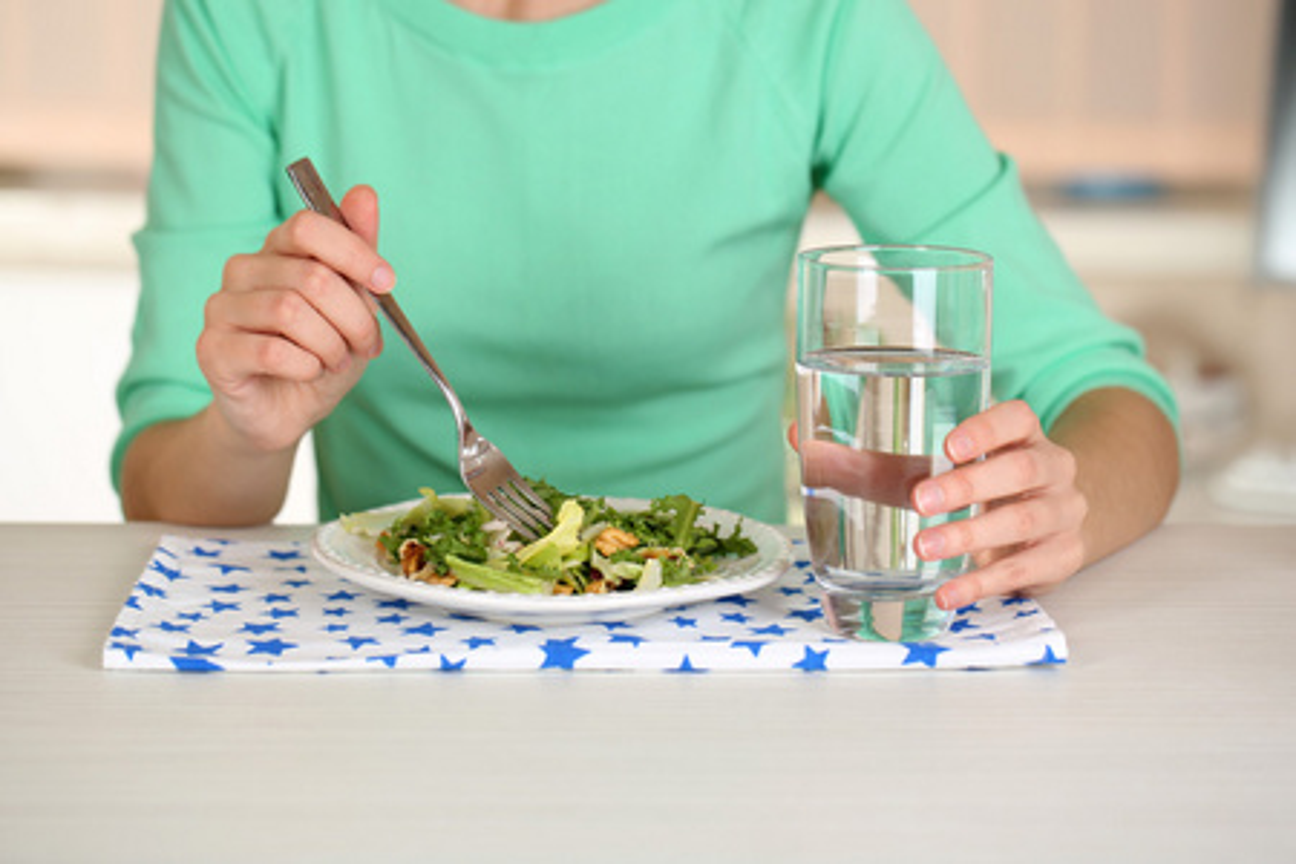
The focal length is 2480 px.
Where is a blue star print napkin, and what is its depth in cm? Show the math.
Position in the image: (398, 632)
Endpoints: (122, 614), (1064, 649)
Size in the image = √((1064 − 122)² + (649 − 614)²) = 943 px
True size ≈ 38.5 cm
Distance from the camera = focal length × true size ÷ size in the image = 2480 × 38.5 ÷ 943 = 101.3 cm
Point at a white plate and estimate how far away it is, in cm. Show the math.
Position in the image: (563, 609)
Endpoints: (338, 574), (781, 574)
Size in the image = 781 − 338 = 443 px
True size ≈ 18.5 cm
Distance from the camera = focal length × true size ÷ size in the image = 2480 × 18.5 ÷ 443 = 103.6 cm
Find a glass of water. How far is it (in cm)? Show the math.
Position in the image: (885, 421)
Endpoints: (868, 637), (897, 246)
Size in the image = √((897 − 868)² + (637 − 246)²) = 392 px
True size ≈ 15.6 cm
Distance from the camera = focal length × true size ÷ size in the image = 2480 × 15.6 ÷ 392 = 98.7 cm
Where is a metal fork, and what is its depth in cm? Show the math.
Position in the image: (470, 444)
Endpoints: (295, 162), (537, 537)
Size in the image = √((537 − 295)² + (537 − 162)²) = 446 px
True size ≈ 19.9 cm
Distance from the camera = focal length × true size ÷ size in the image = 2480 × 19.9 ÷ 446 = 110.7 cm
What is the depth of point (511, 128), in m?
1.420
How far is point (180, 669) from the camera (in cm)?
97.1
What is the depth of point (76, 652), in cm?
100.2
